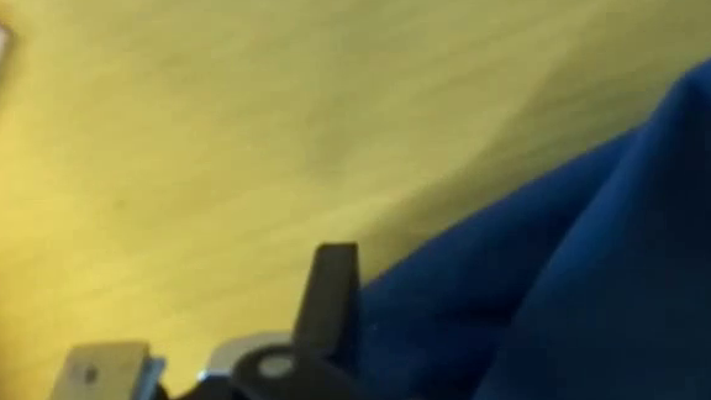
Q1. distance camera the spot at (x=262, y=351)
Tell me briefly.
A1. Maybe 11.8 cm.

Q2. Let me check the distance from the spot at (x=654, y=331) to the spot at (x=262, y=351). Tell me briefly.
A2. Close to 7.3 cm.

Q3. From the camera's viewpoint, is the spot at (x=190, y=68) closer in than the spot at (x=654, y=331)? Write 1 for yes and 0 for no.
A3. 0

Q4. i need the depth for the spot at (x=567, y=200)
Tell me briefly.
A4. Somewhere near 16.8 cm.

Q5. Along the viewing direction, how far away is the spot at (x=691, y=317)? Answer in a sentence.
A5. The depth is 15.2 cm.

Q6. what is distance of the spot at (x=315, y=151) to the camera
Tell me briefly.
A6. About 19.4 cm from the camera.

